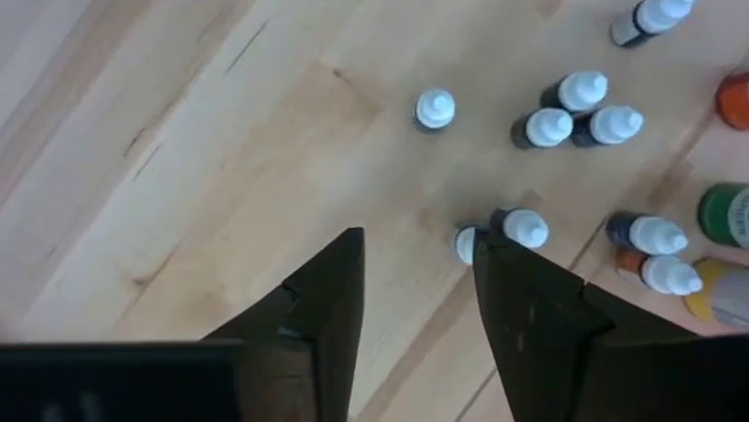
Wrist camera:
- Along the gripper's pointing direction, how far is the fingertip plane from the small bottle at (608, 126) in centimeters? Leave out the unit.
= 9.8
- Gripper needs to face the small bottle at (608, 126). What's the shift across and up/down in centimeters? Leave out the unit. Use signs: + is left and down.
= -9.0, -0.9
